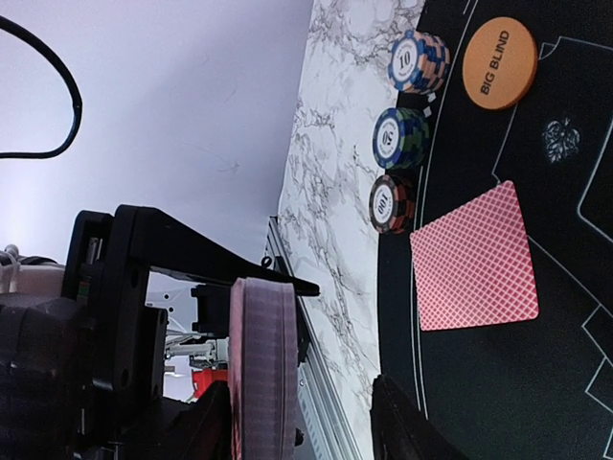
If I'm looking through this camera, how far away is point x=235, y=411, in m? 0.08 m.
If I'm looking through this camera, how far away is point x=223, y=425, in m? 0.08 m.
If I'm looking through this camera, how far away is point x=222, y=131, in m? 0.57 m.
